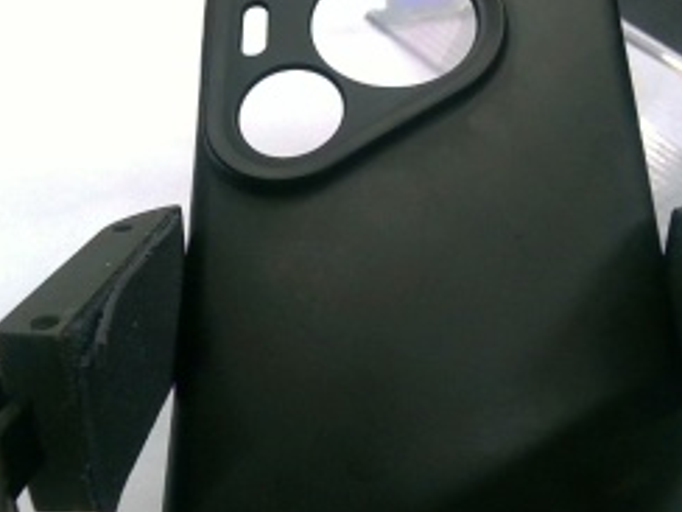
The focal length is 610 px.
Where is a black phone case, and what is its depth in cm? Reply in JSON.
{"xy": [431, 423], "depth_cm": 7.9}
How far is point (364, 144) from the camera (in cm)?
9.3
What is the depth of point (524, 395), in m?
0.080
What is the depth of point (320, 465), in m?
0.078
